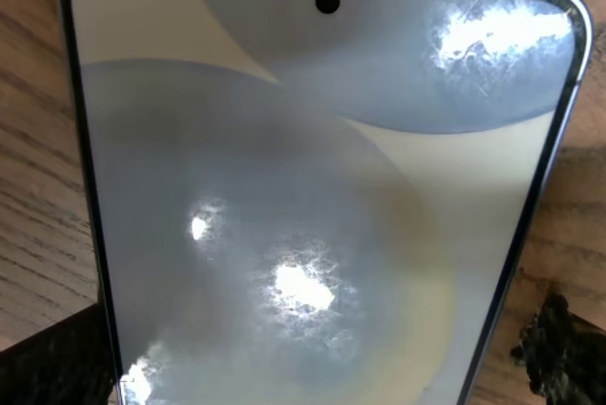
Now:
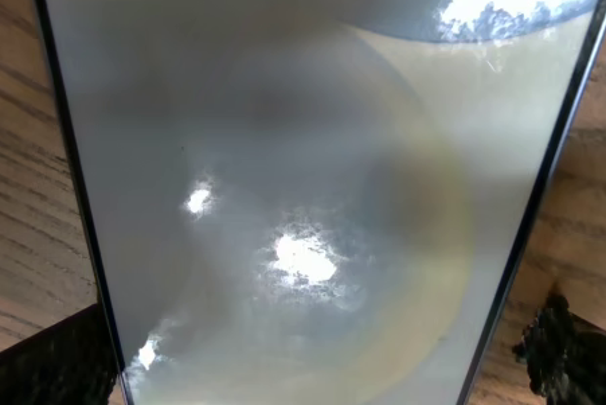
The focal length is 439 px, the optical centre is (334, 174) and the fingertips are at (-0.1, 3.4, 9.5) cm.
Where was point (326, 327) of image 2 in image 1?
[320, 363]
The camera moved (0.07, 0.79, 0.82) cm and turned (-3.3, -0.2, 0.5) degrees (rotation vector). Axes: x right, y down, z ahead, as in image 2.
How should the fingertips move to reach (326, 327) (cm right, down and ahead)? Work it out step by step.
In image 1: (320, 363)
Lens distortion: small
Without the rotation = (320, 363) rotated by (3.3, 0.2, -0.5) degrees = (323, 334)
Disparity in y = 334 - 327 = 7 px, too small to triangulate
Estimated depth ≈ 9.4 cm
Right of the camera = (x - centre x) * depth / focal length = (326 - 334) * 9.4 / 439 = -0.2 cm
Down from the camera = (y - centre y) * depth / focal length = (327 - 174) * 9.4 / 439 = 3.3 cm
From the fingertips = (right, down, depth) - fingertips = (-0.2, 3.3, 9.4) - (-0.1, 3.4, 9.5) = (-0.1, -0.1, -0.1) cm
Between the fingers? yes
